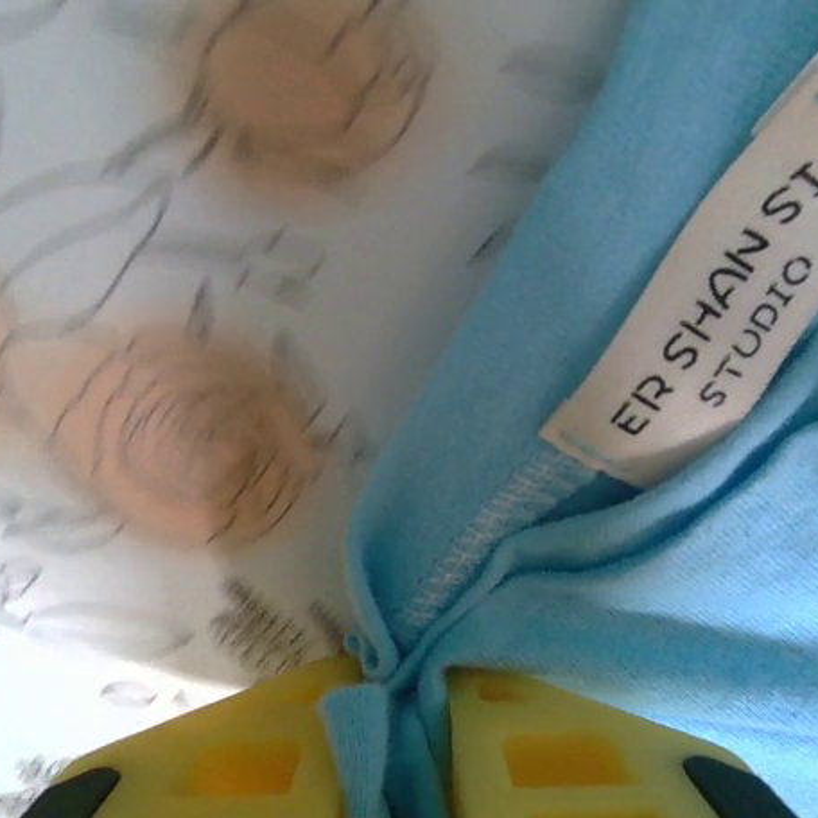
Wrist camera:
alignment move for the cloth at <757, 601>?
(A) right by 44 millimetres, up by 16 millimetres
(B) left by 44 millimetres, up by 16 millimetres
A

